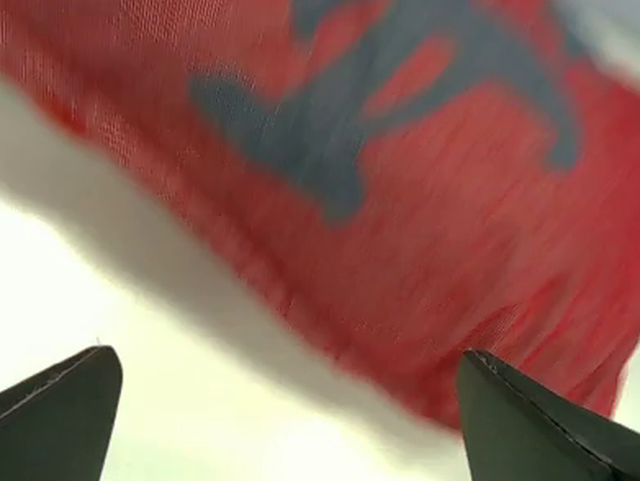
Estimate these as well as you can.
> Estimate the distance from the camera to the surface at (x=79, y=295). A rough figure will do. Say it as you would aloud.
Thirty-nine centimetres
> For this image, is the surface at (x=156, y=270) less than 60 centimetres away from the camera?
Yes
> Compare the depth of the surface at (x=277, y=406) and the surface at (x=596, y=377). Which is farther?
The surface at (x=277, y=406)
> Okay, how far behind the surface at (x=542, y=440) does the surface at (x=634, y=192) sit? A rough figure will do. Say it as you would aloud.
Twenty-eight centimetres
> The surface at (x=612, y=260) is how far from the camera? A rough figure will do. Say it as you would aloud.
Thirty-six centimetres
